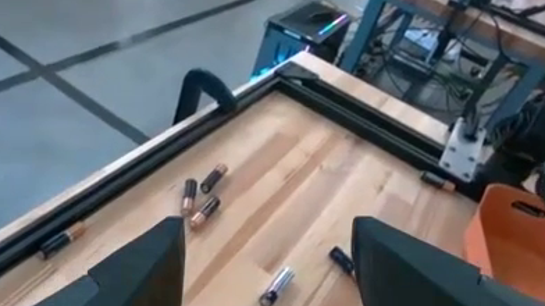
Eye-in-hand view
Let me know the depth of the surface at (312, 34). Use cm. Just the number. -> 188.4
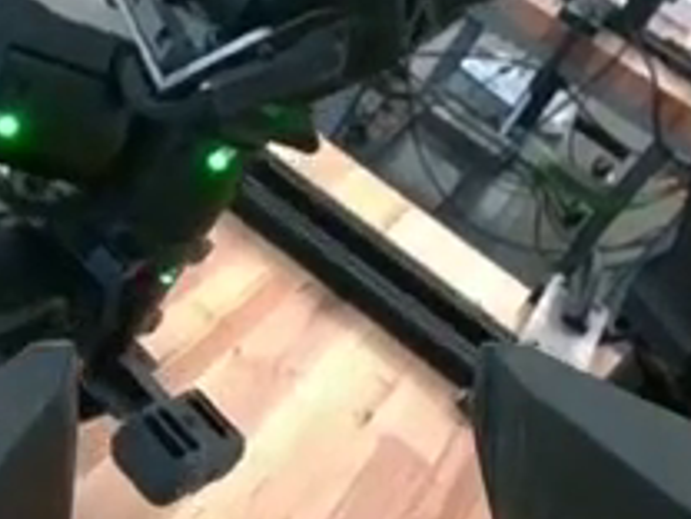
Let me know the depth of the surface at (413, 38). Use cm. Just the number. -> 39.3
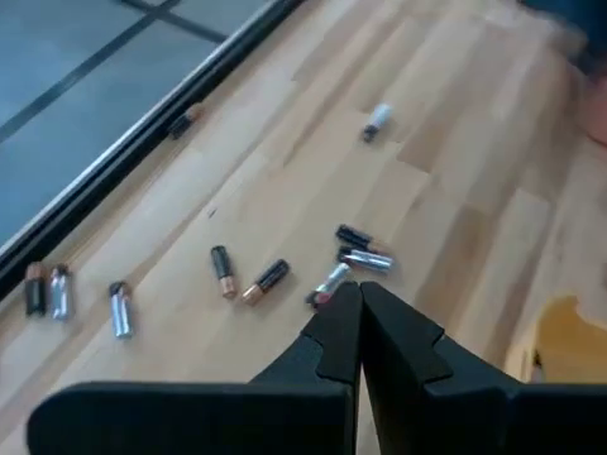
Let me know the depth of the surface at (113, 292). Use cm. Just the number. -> 36.6
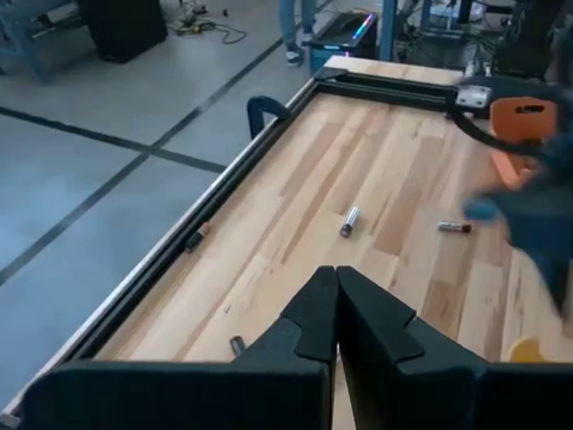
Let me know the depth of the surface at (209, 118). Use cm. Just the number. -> 261.2
